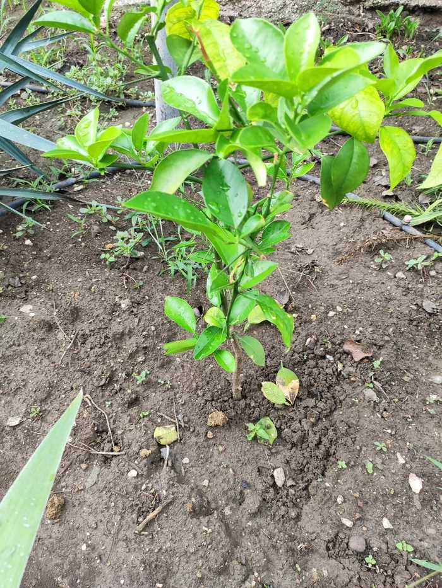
Input: camera to the green glossy leaf at 170,210 distance pls
Answer in cm.
Output: I'd estimate 46.5 cm.
Input: How far is the yellowing leaf at 397,152 from me, looking through this camera, in cm?
Output: Roughly 50.9 cm.
Input: Between the point at 176,15 and the point at 253,35, which is nearer the lens?
Output: the point at 253,35
Input: What's the camera's distance to the point at 302,110, in cm?
Output: About 43.3 cm.
Input: I want to know how far the point at 193,91 is from the camera. Answer in cm.
Output: I'd say 47.3 cm.
Input: Let me check the distance from the green glossy leaf at 170,210 to the yellowing leaf at 397,152. Answer in cm.
Output: The distance is about 25.9 cm.
